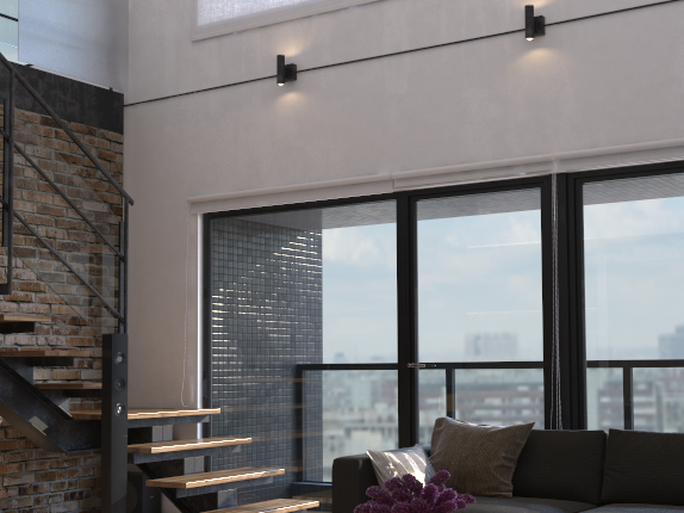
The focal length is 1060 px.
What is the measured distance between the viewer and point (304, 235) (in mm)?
6757

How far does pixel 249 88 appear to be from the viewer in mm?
7028

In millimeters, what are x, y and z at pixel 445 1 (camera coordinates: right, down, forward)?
(606, -1485, 6223)

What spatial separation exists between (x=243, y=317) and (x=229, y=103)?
1.42m

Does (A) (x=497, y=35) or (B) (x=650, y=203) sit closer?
(B) (x=650, y=203)

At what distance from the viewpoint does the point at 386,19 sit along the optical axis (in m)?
6.45

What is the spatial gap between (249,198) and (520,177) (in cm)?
192

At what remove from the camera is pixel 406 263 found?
6.28 metres

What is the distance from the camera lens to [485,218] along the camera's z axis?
6.04 metres

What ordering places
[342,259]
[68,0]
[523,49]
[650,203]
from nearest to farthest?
[650,203], [523,49], [342,259], [68,0]

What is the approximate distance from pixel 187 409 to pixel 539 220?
8.53 feet

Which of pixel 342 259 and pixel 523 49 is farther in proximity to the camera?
pixel 342 259

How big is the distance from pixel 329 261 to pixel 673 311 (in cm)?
221

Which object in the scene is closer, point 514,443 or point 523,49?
point 514,443

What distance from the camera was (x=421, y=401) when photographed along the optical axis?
618 cm

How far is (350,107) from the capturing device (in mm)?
6546

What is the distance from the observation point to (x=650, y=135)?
5432 millimetres

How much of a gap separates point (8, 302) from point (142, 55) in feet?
6.60

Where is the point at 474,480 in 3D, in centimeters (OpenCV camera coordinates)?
(64, 108, 504)

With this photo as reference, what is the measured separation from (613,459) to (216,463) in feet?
9.97

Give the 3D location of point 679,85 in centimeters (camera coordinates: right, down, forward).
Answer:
(174, -88, 536)

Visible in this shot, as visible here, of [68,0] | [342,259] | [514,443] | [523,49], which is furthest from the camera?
[68,0]

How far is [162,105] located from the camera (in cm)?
747
